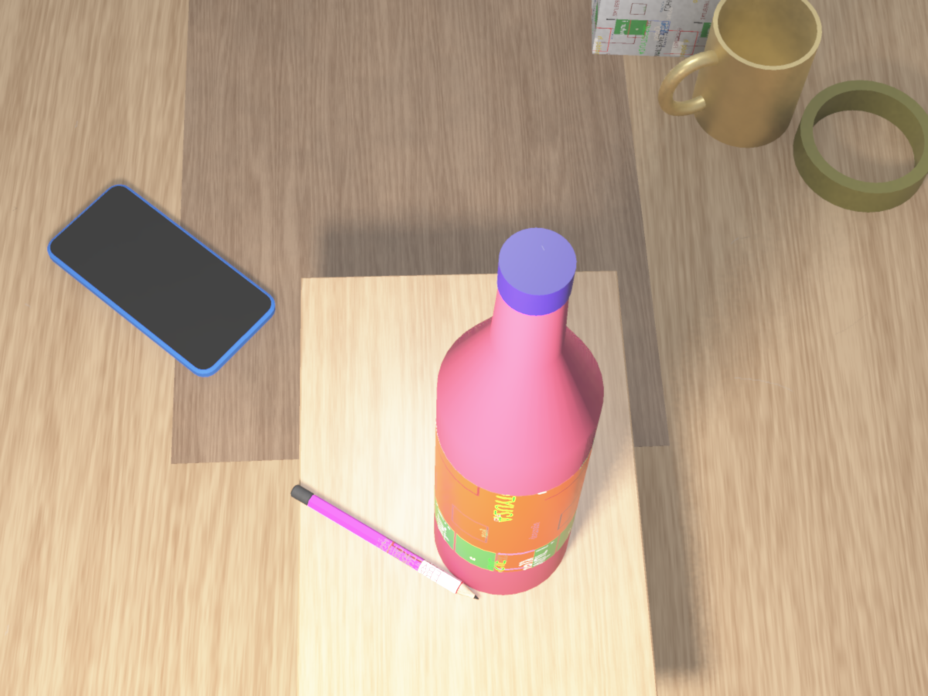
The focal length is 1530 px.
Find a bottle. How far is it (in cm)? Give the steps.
Location: (515, 425)
Opposite edges: (436, 409), (600, 413)
Apparent size = √((600 − 436)² + (413 − 409)²) = 164 px
Physical size ≈ 7.3 cm
Depth = focal length × physical size ÷ apparent size = 1530 × 7.3 ÷ 164 = 68.1 cm
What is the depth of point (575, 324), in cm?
91.9
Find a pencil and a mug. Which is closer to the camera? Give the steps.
Pencil: pixel (381, 541), depth ≈ 84.7 cm
Mug: pixel (743, 87), depth ≈ 100.3 cm
Compare the depths: 84.7 < 100.3
Answer: pencil
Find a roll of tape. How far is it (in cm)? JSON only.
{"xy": [847, 186], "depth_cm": 102.0}
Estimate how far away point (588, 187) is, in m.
1.043
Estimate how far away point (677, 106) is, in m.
1.036
